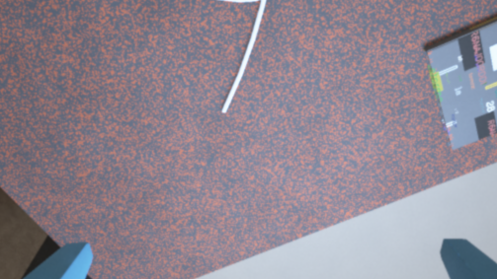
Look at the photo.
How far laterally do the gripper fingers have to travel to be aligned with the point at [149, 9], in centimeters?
I'd say 10.0 centimeters to the left.

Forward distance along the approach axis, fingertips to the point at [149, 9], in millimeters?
Estimated 277 millimeters.

